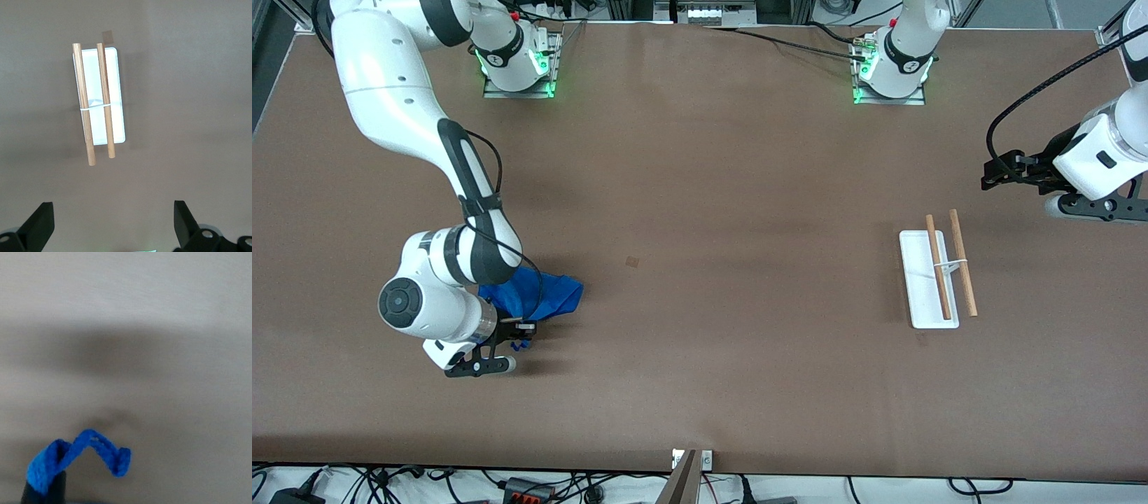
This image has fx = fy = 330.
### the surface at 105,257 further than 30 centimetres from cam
No

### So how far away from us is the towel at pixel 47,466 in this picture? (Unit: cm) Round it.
Approximately 15 centimetres

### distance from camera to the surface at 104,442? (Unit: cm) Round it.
Approximately 18 centimetres

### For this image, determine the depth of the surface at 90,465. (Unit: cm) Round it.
Approximately 22 centimetres

